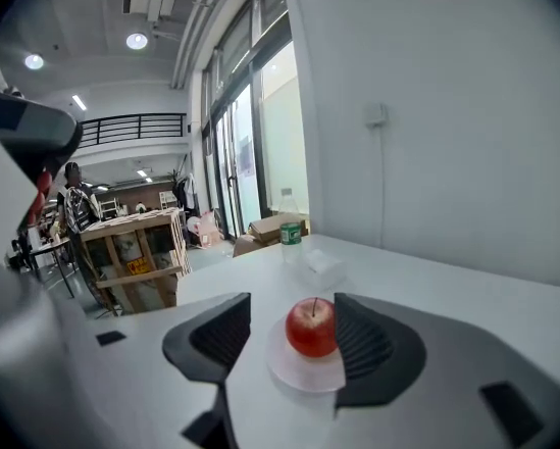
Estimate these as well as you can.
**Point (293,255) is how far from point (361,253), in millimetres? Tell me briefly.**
227 millimetres or so.

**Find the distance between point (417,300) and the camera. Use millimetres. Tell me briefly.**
Somewhere near 221 millimetres.

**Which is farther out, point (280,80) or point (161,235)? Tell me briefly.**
Point (280,80).

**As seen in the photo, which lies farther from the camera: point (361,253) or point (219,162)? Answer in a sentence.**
Point (219,162), it's more distant.

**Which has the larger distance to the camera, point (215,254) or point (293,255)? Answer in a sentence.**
The more distant is point (215,254).

